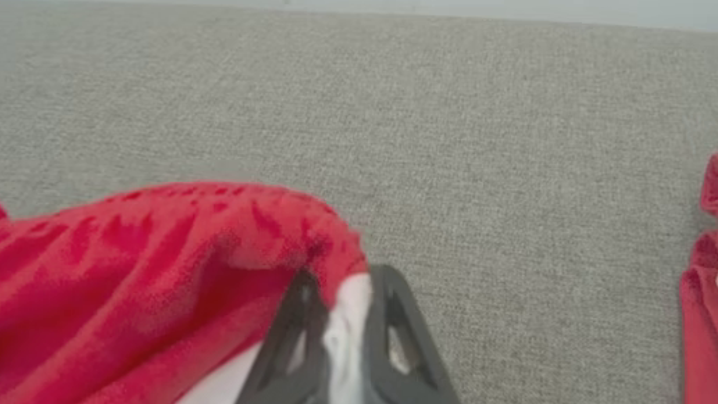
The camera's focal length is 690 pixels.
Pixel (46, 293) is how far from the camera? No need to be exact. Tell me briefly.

Looking through the camera, pixel (46, 293) is about 10 cm away.

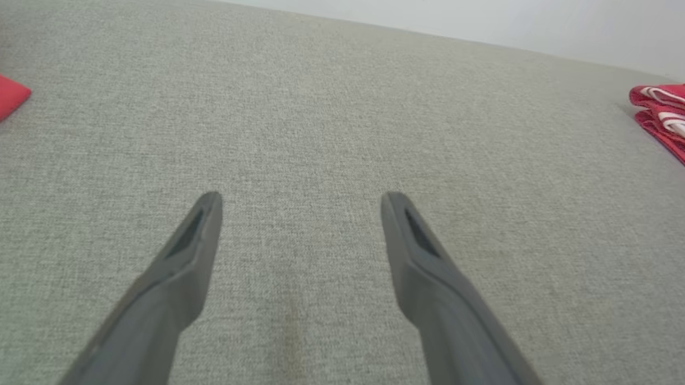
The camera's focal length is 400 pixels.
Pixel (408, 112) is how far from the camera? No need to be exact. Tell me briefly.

Looking through the camera, pixel (408, 112) is about 27 cm away.

